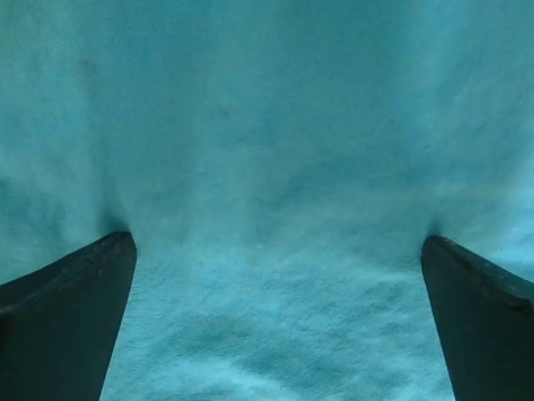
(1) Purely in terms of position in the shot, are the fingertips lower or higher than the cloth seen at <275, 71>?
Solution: lower
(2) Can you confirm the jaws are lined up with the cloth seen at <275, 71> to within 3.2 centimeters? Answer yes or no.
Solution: no
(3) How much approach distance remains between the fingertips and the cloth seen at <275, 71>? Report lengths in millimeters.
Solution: ~18 millimeters
